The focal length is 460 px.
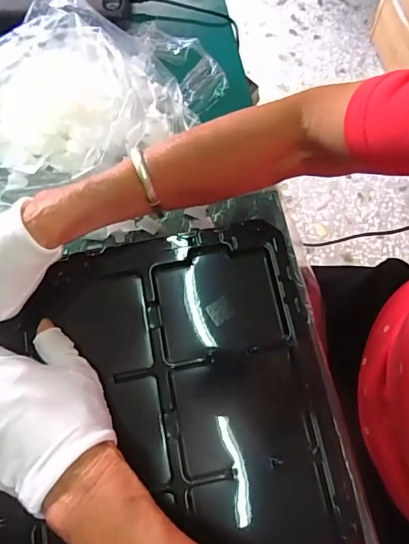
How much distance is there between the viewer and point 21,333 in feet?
1.20

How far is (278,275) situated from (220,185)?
8.7 cm

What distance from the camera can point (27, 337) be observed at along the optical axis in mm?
366

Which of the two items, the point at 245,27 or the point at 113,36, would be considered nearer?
the point at 113,36

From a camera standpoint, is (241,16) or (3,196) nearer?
(3,196)

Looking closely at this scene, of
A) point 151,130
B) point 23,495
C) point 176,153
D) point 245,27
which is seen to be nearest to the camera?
point 23,495

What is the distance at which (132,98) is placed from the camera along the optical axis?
42.5 cm

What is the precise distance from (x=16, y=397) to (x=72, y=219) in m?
0.12

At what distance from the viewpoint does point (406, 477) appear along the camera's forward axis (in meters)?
0.43

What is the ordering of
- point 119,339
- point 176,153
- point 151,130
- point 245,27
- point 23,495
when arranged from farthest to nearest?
point 245,27 → point 151,130 → point 119,339 → point 176,153 → point 23,495

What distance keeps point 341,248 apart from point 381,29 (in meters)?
0.70

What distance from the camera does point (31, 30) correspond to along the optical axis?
460 millimetres

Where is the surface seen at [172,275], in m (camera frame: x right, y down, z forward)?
(-0.027, 0.001, 0.393)

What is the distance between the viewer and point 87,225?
32.5 centimetres

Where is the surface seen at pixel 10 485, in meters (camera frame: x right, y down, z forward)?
(-0.117, 0.129, 0.291)

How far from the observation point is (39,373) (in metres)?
0.32

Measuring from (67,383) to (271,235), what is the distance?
0.19 meters

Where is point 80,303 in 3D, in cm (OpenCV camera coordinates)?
(-10.0, 2.4, 37.6)

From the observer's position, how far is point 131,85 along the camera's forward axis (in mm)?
423

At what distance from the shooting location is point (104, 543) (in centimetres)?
27.3

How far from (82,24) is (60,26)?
2.3cm

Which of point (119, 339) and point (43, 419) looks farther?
point (119, 339)

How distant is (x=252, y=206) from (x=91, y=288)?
17.6 cm
